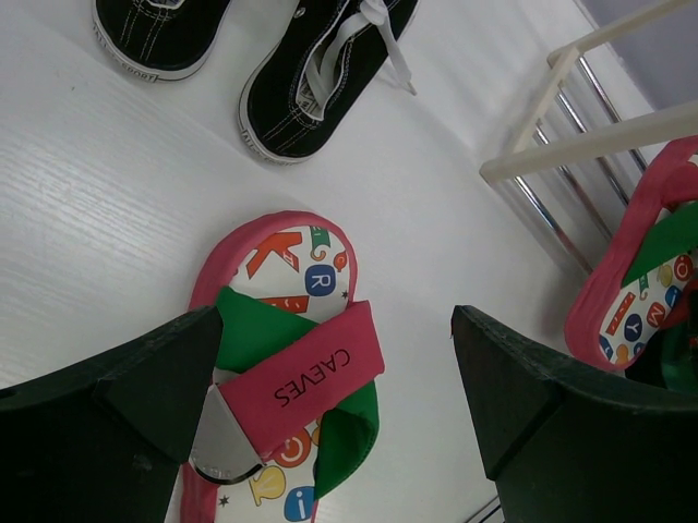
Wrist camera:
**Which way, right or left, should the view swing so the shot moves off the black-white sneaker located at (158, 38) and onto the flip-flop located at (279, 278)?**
Right.

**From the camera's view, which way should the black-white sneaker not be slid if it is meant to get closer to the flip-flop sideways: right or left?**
Left.

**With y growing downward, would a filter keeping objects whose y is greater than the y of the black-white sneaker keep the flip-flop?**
Yes.

